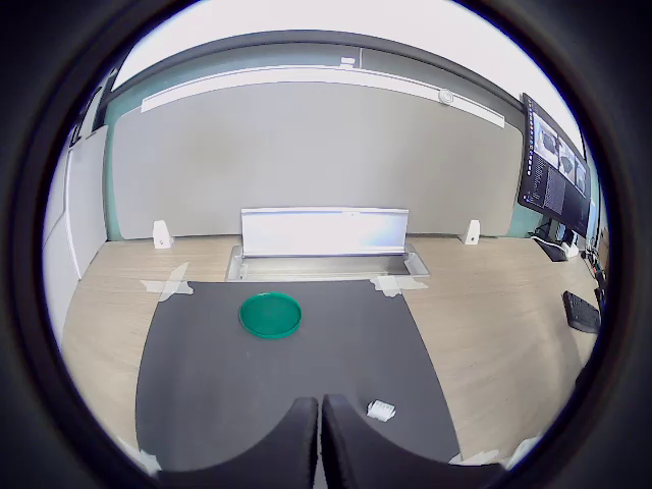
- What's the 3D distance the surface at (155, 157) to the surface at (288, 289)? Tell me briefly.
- About 36.9 cm, straight-line.
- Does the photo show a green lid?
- Yes.
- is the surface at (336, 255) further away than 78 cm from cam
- No.
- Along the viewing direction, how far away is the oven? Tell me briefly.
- I don't see any oven in this image.
